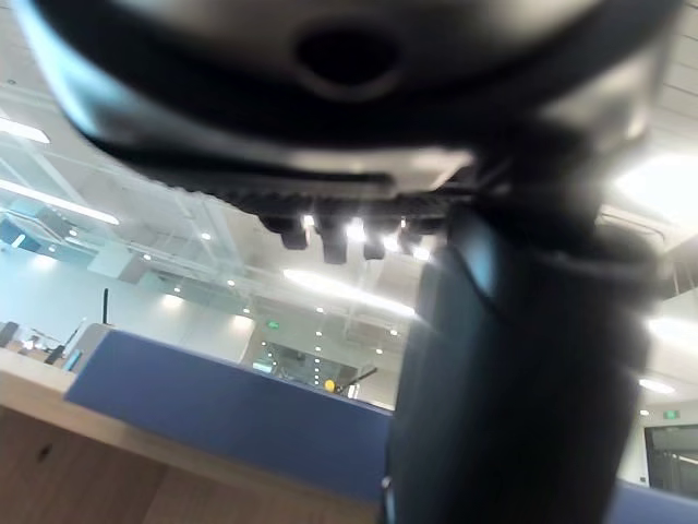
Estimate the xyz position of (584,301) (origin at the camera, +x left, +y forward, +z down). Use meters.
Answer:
(-0.033, 0.049, 0.003)

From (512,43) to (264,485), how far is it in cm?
16.2

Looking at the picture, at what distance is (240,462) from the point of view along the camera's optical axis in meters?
0.137

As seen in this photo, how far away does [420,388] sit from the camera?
2.60 inches

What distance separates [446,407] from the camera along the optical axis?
5.9 centimetres

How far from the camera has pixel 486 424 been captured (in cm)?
5.4

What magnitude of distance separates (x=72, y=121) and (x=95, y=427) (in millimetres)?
137

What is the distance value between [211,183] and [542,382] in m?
0.068

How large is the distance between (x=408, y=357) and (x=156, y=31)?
2.83 inches

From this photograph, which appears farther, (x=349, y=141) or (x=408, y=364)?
(x=408, y=364)

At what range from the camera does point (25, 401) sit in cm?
14.3

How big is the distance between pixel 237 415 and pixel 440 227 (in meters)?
0.128

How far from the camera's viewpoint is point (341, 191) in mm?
64

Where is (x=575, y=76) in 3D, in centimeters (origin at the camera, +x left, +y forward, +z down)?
(-2.9, 4.5, -2.9)

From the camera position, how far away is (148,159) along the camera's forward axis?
0.183 ft

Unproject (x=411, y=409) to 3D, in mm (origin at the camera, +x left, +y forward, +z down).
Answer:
(-10, 69, 27)

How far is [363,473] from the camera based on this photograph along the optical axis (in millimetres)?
144

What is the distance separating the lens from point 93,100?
0.048 meters

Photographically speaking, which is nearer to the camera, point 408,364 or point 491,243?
point 491,243
